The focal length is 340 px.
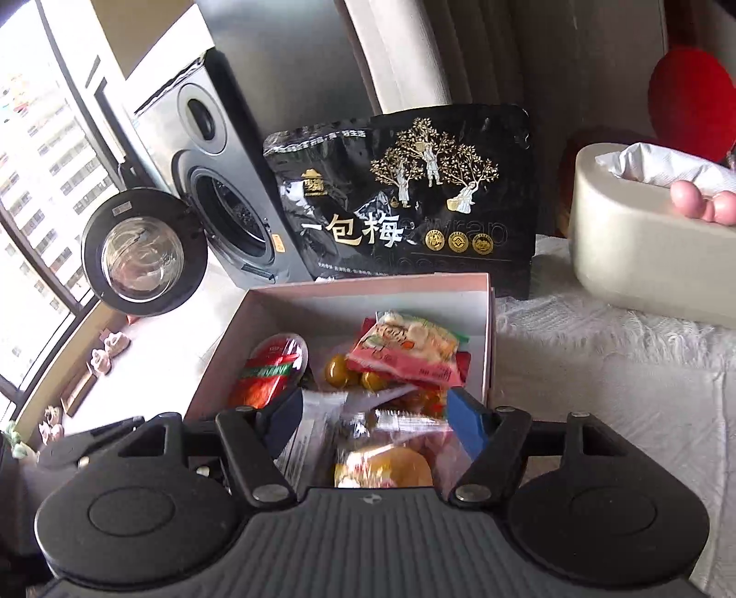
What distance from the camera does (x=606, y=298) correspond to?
0.765 ft

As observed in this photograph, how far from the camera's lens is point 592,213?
0.664 feet

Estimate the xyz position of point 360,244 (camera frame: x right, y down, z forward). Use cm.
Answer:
(-1.0, -6.1, 30.8)

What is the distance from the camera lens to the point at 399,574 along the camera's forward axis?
0.038 meters

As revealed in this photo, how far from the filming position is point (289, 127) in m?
0.523

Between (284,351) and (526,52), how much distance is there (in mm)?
612

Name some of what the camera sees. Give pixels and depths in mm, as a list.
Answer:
- grey washing machine (221, 198): 1027 mm
- tall black plum bag (405, 198): 270 mm
- open pink box (368, 283): 244 mm
- cream tissue box (644, 258): 185 mm

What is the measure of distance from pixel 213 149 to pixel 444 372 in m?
0.736

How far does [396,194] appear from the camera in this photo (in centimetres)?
27.1

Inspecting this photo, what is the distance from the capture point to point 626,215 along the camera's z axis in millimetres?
174

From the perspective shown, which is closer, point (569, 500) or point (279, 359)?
point (569, 500)

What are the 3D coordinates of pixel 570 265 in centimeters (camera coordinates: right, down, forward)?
(18.3, -4.3, 27.7)

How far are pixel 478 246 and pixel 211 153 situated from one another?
701 mm

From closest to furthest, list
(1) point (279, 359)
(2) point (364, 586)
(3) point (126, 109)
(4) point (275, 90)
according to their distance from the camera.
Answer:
(2) point (364, 586)
(1) point (279, 359)
(4) point (275, 90)
(3) point (126, 109)

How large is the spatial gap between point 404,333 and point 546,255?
17.1 centimetres

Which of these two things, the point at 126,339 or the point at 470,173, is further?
the point at 126,339

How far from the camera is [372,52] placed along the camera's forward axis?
0.276m

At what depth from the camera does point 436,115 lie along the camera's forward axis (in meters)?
0.206
